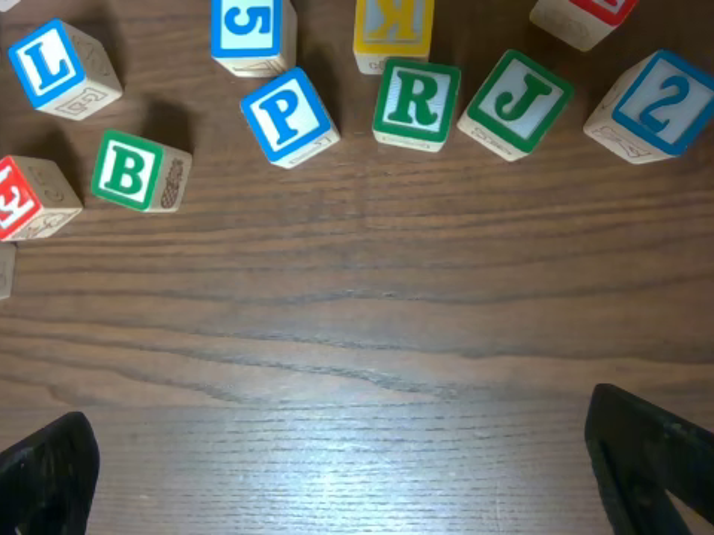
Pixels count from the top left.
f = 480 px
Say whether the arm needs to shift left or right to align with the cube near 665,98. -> right
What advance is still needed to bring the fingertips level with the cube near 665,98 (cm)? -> ~11.4 cm
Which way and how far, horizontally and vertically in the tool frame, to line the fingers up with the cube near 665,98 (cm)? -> right by 12.4 cm, then up by 5.4 cm
